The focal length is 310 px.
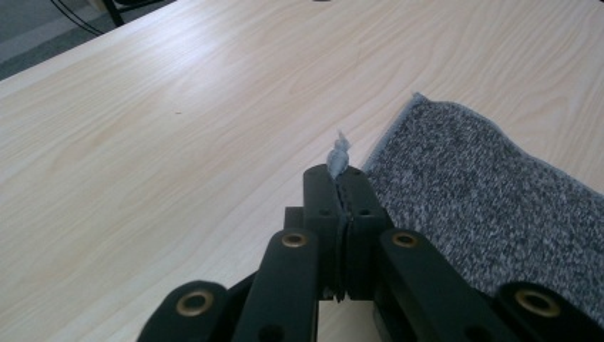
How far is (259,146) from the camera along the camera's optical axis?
25.2 cm

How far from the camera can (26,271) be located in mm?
198

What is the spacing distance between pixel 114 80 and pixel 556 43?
454mm

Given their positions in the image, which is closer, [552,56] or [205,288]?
[205,288]

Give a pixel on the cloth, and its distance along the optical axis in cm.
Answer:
(490,193), 23.2 cm

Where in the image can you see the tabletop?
(177,120)

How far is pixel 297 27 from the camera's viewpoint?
32.2 cm

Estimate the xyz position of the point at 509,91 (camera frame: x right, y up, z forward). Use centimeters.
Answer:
(20.0, 7.7, 29.7)

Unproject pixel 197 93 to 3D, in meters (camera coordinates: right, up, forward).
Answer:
(-0.093, 0.069, 0.274)

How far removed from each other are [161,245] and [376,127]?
192 mm

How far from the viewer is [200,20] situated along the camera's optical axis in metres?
0.32

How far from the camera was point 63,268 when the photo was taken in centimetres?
20.0

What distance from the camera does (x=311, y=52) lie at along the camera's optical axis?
0.31 meters

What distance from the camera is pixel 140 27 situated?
310 millimetres

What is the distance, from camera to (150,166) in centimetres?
23.8

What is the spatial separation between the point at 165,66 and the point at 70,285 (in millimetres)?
195

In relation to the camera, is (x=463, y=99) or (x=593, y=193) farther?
(x=463, y=99)

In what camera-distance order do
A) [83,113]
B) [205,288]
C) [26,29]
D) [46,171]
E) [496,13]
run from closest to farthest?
[205,288], [46,171], [83,113], [496,13], [26,29]

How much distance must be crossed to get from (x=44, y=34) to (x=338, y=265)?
1643mm
